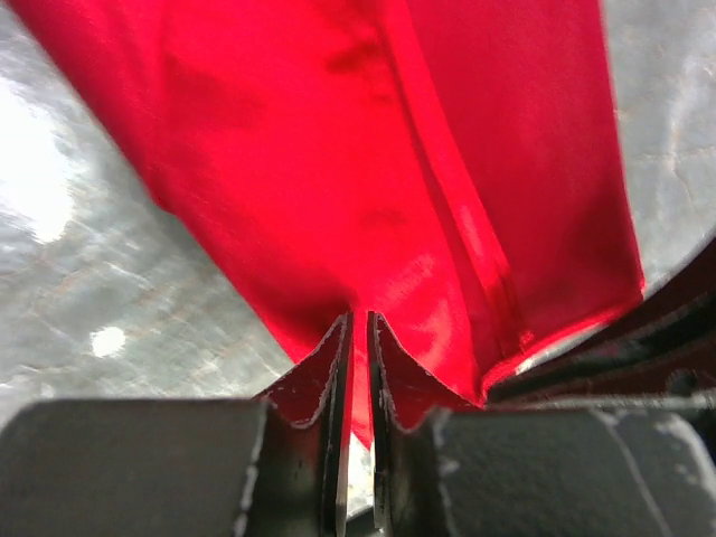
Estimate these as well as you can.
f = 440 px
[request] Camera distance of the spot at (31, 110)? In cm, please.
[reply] The camera is 10.5 centimeters from the spot at (31, 110).
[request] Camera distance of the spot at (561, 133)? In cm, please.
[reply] Depth: 17.1 centimeters.
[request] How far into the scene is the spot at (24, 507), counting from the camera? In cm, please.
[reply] About 3.0 centimeters.
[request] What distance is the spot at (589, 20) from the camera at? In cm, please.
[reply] 15.8 centimeters from the camera.
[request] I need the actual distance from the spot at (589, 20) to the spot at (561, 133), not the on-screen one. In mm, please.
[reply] They're about 40 millimeters apart.
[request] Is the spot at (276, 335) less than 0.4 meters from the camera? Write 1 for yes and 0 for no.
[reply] 1
